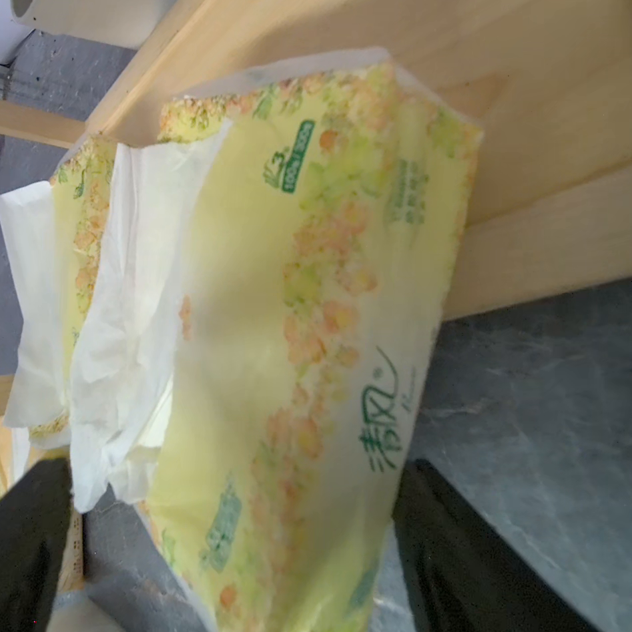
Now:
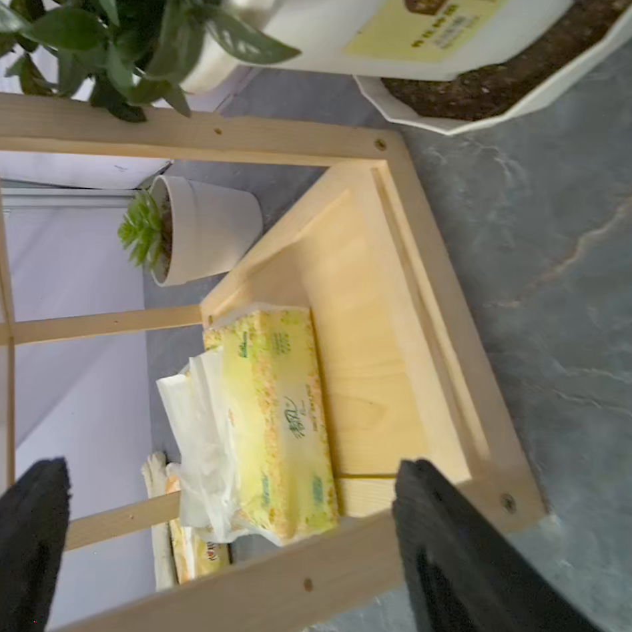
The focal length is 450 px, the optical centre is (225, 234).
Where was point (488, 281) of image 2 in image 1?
out of view
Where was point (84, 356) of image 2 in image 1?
out of view
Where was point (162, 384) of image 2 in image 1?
[4, 202]
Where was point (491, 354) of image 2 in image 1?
out of view
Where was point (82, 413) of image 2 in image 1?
out of view
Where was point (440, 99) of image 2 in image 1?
out of view
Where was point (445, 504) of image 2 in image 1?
on the gripper
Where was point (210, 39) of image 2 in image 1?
out of view
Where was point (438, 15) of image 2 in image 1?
out of view
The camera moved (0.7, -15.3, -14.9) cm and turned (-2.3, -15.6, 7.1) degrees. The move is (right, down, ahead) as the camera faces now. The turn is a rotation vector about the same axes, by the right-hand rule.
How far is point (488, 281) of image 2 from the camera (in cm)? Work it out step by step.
Same point in image 1: out of view, so can't triangulate
Depth by eye ≈ 20.7 cm
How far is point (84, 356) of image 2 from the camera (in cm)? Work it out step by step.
Same point in image 1: out of view, so can't triangulate
Depth by eye ≈ 81.1 cm
